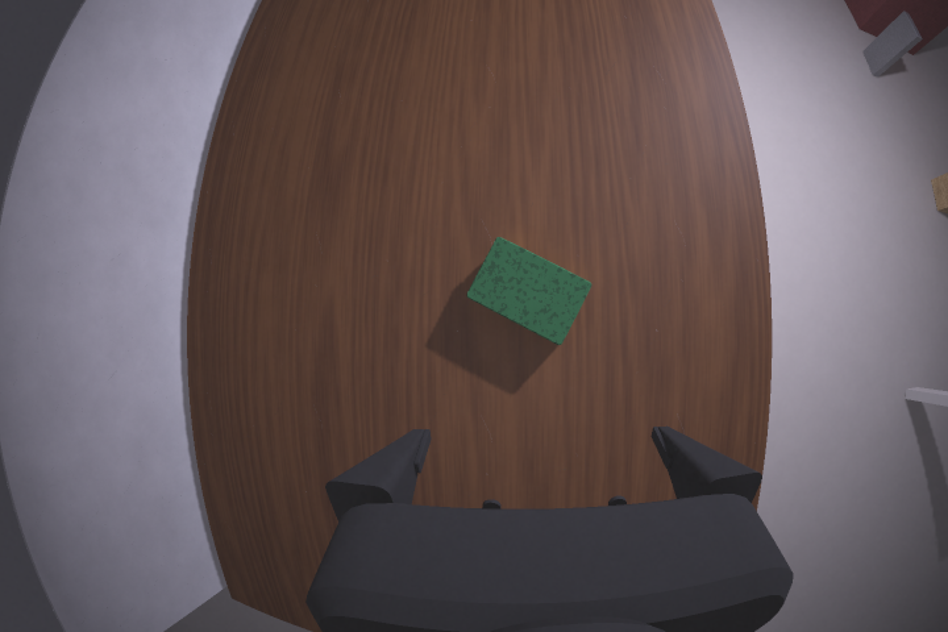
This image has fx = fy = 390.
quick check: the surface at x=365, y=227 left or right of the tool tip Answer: left
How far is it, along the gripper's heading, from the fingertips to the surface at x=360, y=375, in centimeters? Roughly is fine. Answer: 21 centimeters
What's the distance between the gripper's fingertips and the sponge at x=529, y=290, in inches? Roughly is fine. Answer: 8 inches
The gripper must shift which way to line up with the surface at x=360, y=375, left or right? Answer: left
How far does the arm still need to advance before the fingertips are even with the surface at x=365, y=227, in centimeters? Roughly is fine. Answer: 26 centimeters
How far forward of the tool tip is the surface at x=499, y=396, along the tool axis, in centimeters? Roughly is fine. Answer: 19 centimeters
